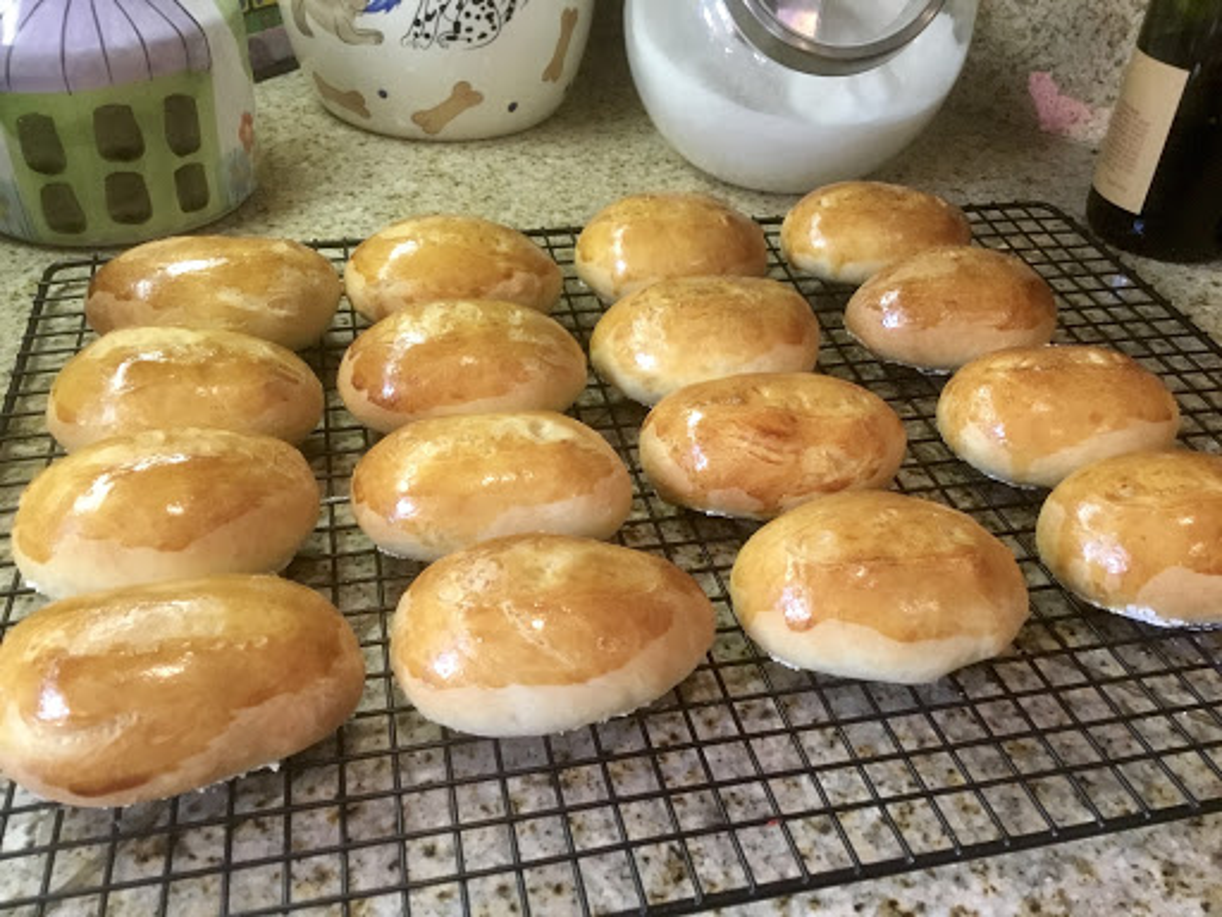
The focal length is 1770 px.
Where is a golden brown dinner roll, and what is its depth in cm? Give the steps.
Position in the image: (545, 634)
Opposite edges: (392, 650), (712, 617)
Apparent size = √((712 - 392)² + (650 - 617)²) = 322 px
Physical size ≈ 9.7 cm
Depth = focal length × physical size / apparent size = 1770 × 9.7 / 322 = 53.3 cm
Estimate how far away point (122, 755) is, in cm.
49.5
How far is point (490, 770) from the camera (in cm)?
53.1
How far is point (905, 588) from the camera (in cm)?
55.3
